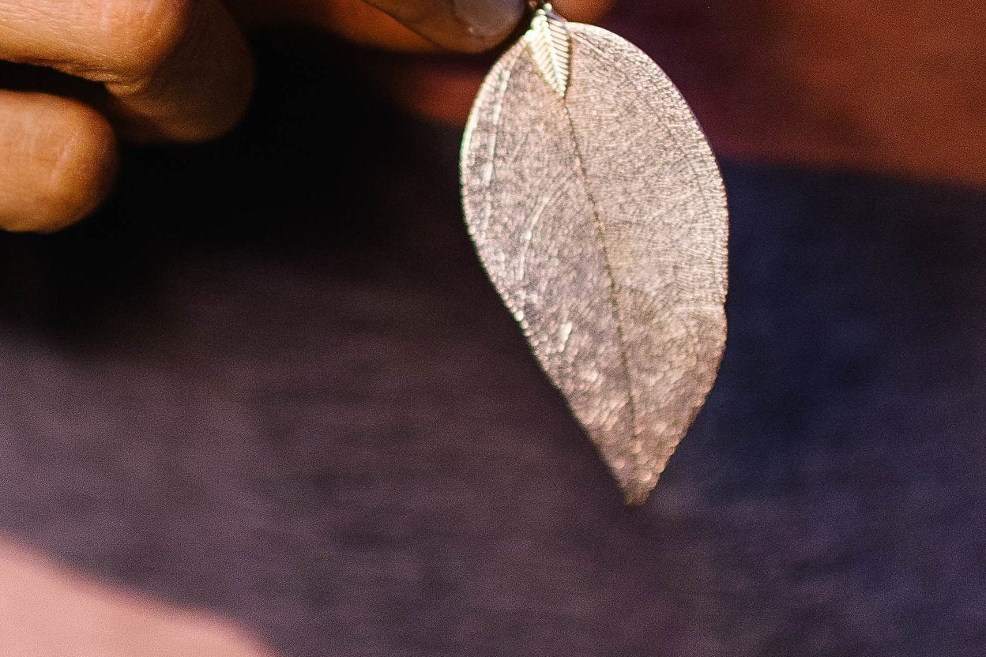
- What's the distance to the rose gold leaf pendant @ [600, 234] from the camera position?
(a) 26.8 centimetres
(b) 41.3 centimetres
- a
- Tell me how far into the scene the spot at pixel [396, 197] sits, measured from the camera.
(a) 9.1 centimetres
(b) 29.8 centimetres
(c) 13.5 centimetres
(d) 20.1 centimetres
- b
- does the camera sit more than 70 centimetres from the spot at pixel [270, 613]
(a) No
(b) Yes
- a
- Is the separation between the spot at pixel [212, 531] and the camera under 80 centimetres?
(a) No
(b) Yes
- b
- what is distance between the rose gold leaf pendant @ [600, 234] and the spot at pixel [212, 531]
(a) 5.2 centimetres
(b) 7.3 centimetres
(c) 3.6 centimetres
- b
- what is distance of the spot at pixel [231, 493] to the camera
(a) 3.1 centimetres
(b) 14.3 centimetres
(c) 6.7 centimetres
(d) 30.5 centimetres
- d
